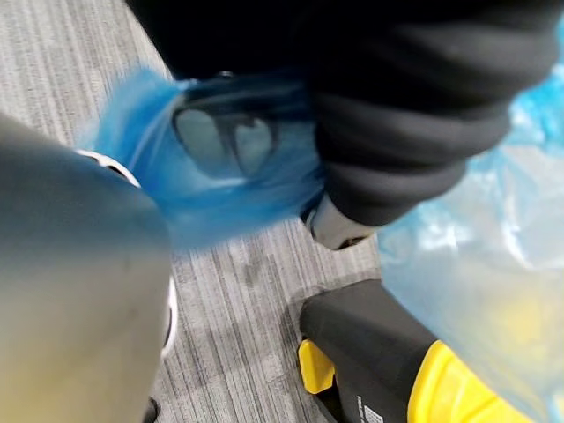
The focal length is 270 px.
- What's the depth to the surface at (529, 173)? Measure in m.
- 0.106 m
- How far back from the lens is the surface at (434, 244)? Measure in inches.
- 4.4 in
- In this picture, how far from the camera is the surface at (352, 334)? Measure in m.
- 0.432 m
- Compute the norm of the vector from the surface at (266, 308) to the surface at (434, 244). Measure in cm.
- 54.4 cm
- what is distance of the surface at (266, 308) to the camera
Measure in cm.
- 60.8 cm
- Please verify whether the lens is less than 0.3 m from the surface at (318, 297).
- No
